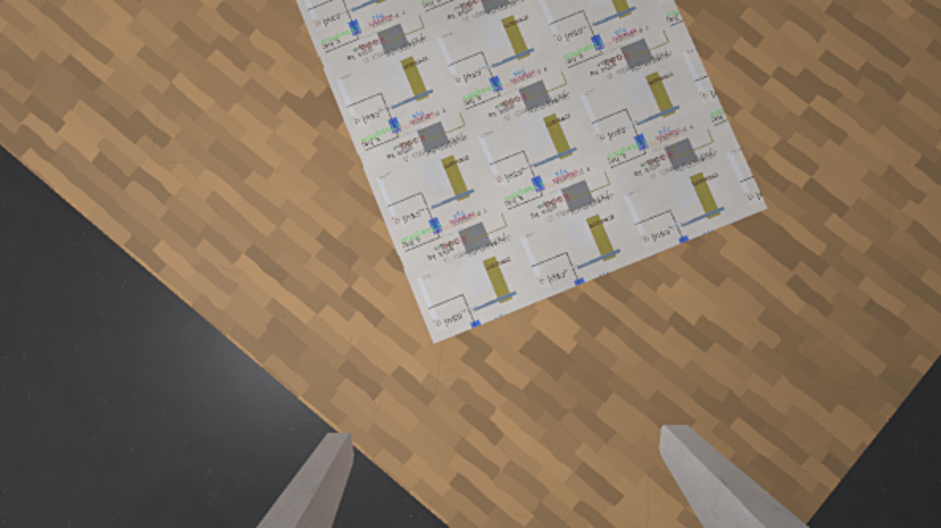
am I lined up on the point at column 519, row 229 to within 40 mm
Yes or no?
no
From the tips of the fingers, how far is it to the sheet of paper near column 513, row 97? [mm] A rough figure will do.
around 203 mm
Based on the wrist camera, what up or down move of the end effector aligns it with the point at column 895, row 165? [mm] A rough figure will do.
up 86 mm
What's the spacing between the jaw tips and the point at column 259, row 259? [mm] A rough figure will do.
around 192 mm
